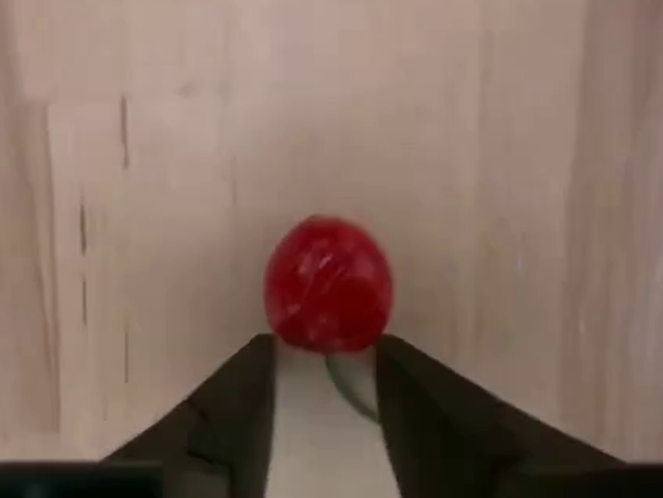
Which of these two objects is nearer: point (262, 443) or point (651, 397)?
point (262, 443)

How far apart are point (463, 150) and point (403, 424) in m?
0.057

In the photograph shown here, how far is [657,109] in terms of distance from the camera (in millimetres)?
112

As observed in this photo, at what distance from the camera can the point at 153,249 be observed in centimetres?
10.7

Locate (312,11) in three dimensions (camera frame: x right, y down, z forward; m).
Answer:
(-0.004, -0.048, 0.105)

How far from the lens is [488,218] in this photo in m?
0.112

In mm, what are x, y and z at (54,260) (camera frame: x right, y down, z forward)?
(-61, 3, 106)

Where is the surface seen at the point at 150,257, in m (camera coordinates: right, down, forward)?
(-0.040, 0.002, 0.107)

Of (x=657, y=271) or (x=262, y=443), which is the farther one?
(x=657, y=271)

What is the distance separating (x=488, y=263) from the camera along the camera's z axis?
11.3cm

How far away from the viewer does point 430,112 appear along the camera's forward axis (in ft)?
0.356

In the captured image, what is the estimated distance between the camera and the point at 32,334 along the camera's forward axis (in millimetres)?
107

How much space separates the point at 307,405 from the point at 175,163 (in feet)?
0.198

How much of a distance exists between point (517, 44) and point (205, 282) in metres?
0.081

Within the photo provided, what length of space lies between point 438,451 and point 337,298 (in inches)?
1.20

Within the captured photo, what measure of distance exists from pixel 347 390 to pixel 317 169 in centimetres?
4.8

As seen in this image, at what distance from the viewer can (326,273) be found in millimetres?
92

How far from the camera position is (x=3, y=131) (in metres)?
0.103

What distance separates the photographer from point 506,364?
0.115 metres

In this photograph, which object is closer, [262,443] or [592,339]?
[262,443]

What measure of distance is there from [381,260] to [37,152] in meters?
0.076
